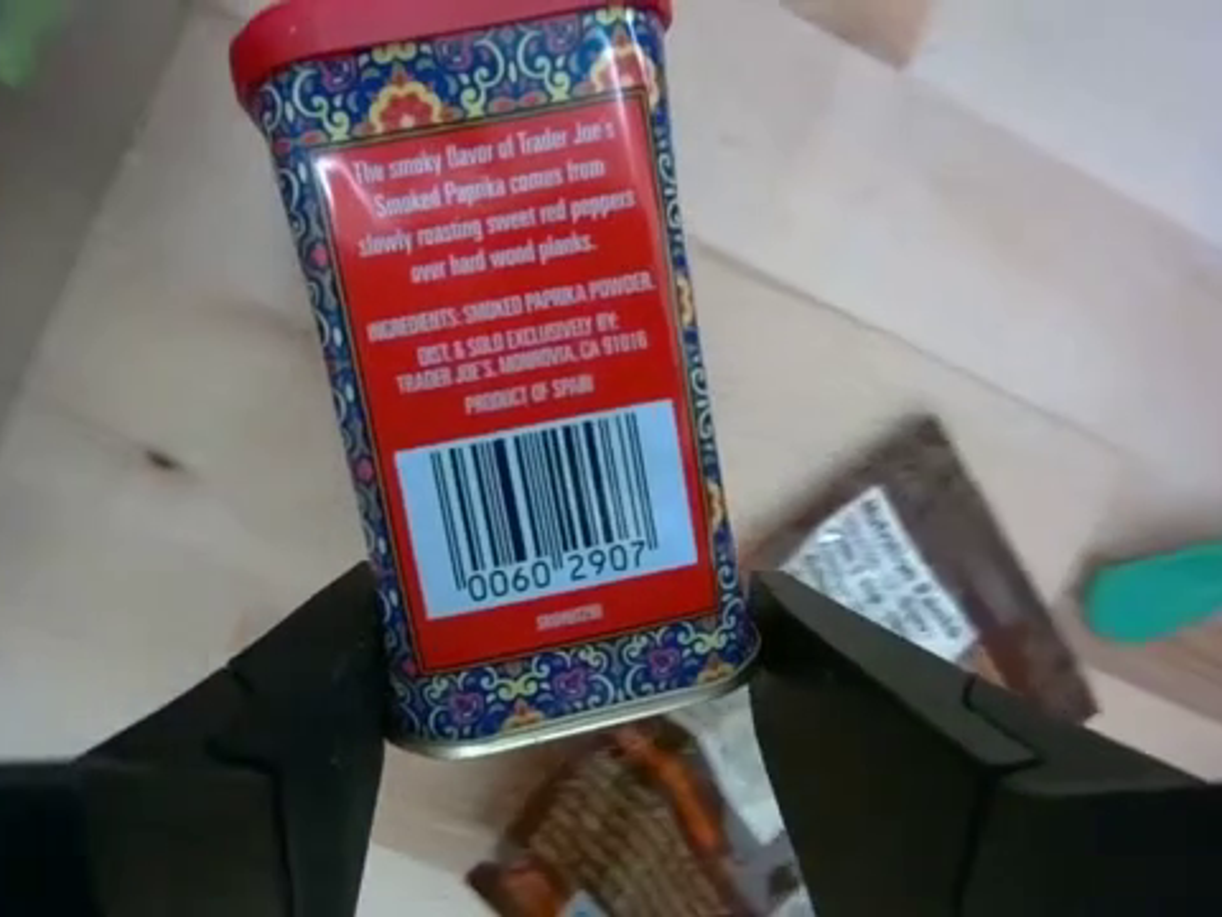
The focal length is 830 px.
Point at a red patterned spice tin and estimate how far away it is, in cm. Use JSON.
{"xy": [462, 118], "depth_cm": 8.1}
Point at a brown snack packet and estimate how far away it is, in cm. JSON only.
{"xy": [892, 543], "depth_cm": 16.4}
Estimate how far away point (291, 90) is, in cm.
8.1
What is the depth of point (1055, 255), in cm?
16.2
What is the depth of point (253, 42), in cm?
8.1
